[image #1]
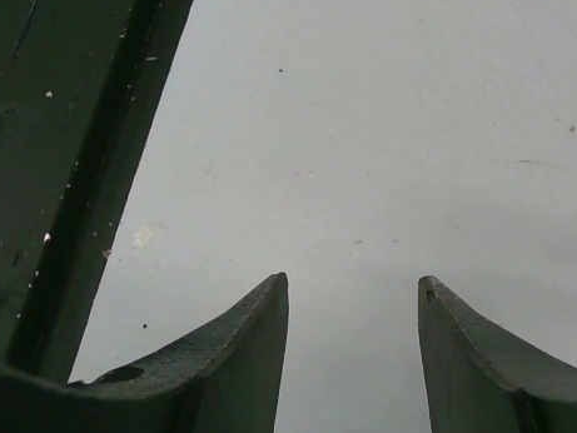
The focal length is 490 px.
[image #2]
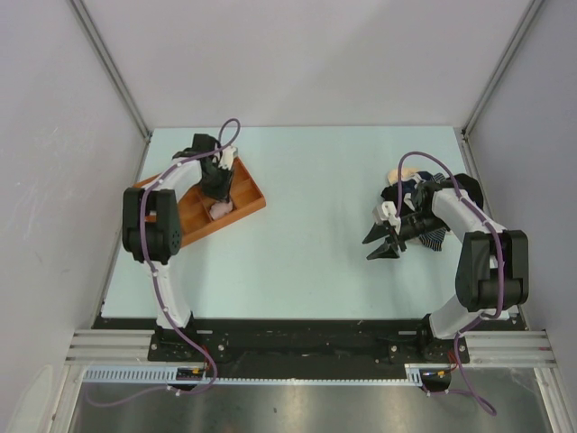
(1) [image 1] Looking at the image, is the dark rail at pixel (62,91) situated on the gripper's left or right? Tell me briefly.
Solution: Left, no doubt.
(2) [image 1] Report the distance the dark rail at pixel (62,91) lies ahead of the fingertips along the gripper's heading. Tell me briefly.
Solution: Around 171 mm to go.
